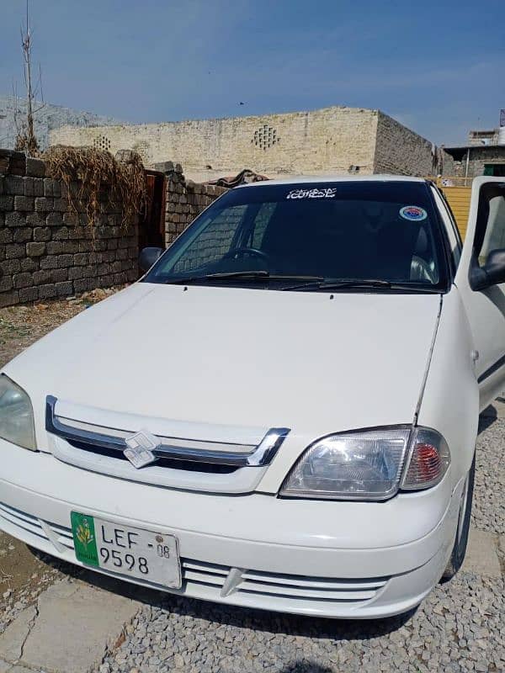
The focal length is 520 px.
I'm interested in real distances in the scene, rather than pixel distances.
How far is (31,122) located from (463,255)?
7111mm

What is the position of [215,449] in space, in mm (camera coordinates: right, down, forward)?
(-105, 326, 1503)

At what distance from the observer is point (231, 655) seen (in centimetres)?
173

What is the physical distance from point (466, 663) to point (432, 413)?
85 cm

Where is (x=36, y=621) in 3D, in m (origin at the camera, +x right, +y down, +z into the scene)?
(-0.77, 1.02, 1.86)

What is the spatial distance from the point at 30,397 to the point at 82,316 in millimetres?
698

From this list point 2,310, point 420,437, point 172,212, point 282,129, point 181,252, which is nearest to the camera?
point 420,437

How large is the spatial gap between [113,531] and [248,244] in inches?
76.8

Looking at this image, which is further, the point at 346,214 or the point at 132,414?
the point at 346,214

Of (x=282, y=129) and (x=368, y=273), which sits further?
(x=282, y=129)

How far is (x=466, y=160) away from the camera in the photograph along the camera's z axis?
32812mm

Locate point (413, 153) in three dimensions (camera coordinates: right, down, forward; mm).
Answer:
(8270, -9393, 26781)

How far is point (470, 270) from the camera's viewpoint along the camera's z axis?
253 centimetres

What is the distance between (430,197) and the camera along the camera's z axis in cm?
283

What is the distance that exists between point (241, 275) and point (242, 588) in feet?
4.89

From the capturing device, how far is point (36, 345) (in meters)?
2.23

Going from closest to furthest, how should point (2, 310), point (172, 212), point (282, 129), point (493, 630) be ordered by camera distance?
point (493, 630), point (2, 310), point (172, 212), point (282, 129)

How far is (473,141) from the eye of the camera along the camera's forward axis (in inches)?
1438

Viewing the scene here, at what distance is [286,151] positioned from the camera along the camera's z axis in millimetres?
24266

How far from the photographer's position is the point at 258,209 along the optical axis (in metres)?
3.17

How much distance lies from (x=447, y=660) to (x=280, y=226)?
2.11m

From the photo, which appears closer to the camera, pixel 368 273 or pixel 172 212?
pixel 368 273

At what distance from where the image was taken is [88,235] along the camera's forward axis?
24.5 ft
